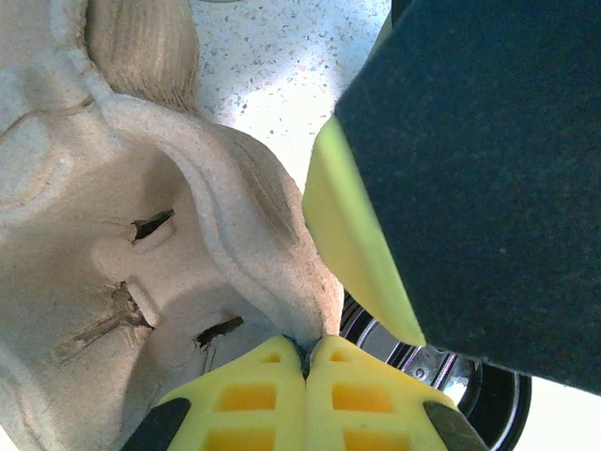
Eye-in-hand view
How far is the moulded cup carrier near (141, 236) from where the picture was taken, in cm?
I'd say 13.1 cm.
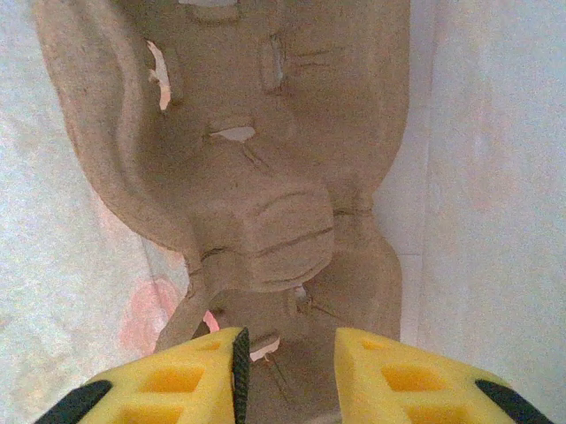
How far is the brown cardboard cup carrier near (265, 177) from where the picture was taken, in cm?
I'd say 11.2 cm.
